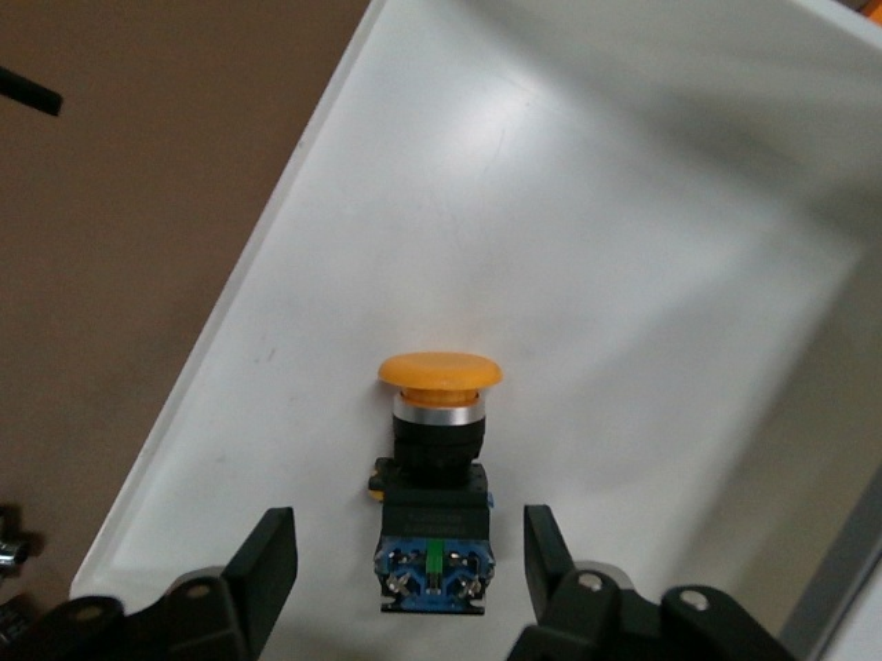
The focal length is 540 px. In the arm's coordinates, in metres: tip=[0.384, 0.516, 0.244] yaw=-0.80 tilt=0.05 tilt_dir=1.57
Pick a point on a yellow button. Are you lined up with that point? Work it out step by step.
Yellow button: pixel (430, 378)
Spot straight below the gripper: (409, 525)
Offset right in the picture ≈ 0.007 m
Offset up in the picture ≈ 0.046 m
Picture right, in the arm's axes = (cos(yaw), sin(yaw)) = (cos(-0.80), sin(-0.80)) = (0.697, -0.717)
Picture up, in the arm's axes = (-sin(yaw), cos(yaw)) = (0.717, 0.697)
Move = offset right × picture right + offset up × picture up = 0.007 × (0.697, -0.717) + 0.046 × (0.717, 0.697) = (0.038, 0.027) m
Target = tip + move = (0.384, 0.516) + (0.038, 0.027) = (0.422, 0.543) m
Length of the move = √(0.038² + 0.027²) = 0.047 m
Lined up (within 0.02 m)? 0.047 ≥ 0.02, so no
